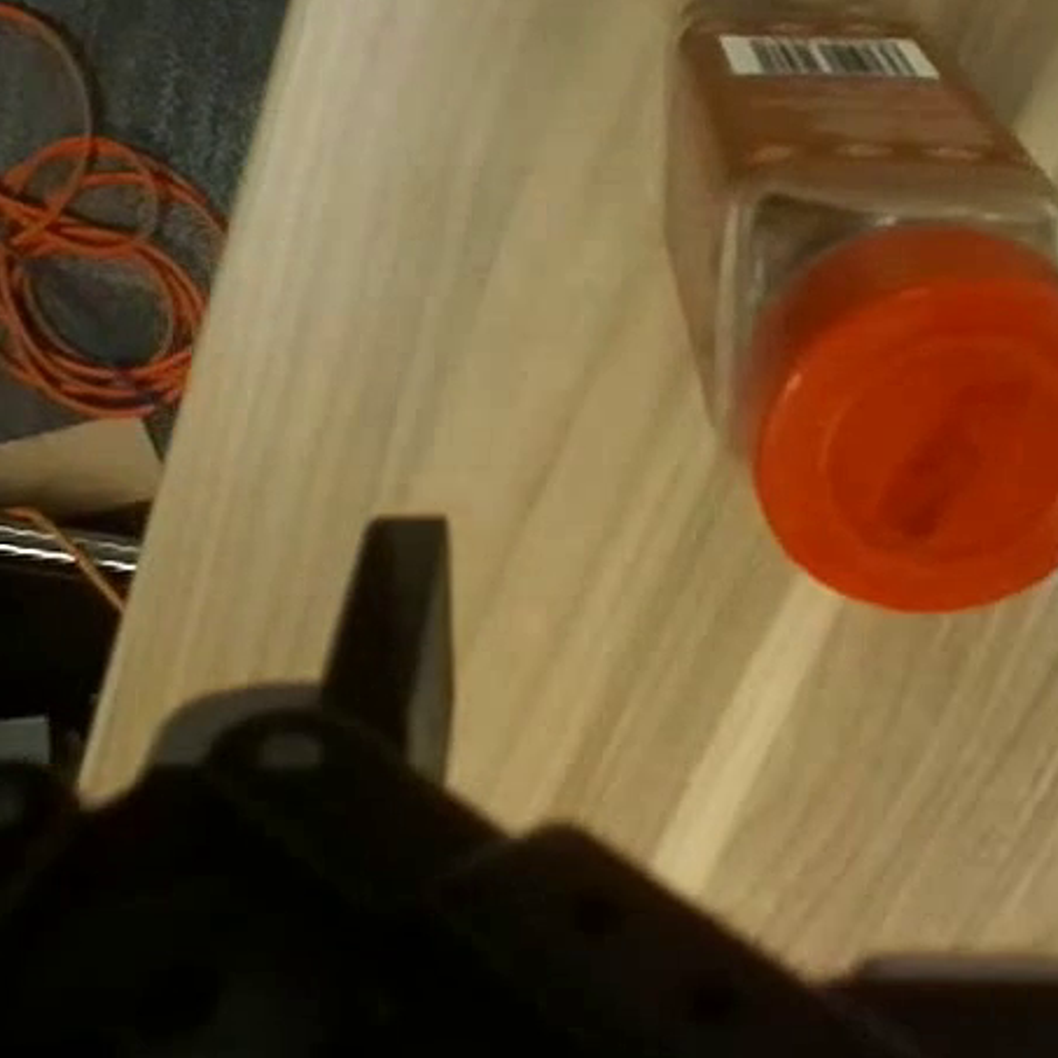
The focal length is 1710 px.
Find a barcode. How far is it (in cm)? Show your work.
Location: (764, 57)
Edges: (724, 55), (925, 58)
Size in the image = sqrt((925 - 724)**2 + (58 - 55)**2) = 201 px
Actual size ~ 3.0 cm
Depth = focal length * actual size / size in the image = 1710 * 3.0 / 201 = 25.5 cm
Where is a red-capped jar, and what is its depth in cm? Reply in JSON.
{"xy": [912, 365], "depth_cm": 18.5}
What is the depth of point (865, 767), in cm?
35.2
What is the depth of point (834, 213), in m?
0.202
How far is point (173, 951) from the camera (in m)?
0.112
